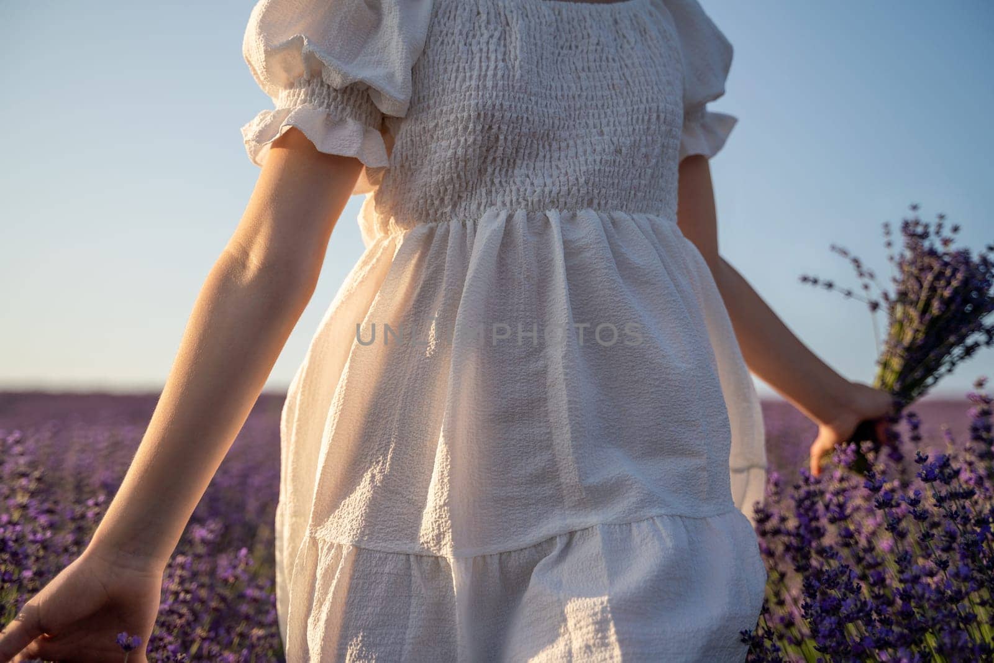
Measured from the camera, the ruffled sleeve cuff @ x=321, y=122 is 85.0 cm away.
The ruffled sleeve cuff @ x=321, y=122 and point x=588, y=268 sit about 24.1 cm from each other.
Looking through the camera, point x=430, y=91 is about 88.5 cm away.
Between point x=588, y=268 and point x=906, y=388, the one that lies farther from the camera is point x=906, y=388.
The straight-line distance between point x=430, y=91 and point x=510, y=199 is 11.0 cm.
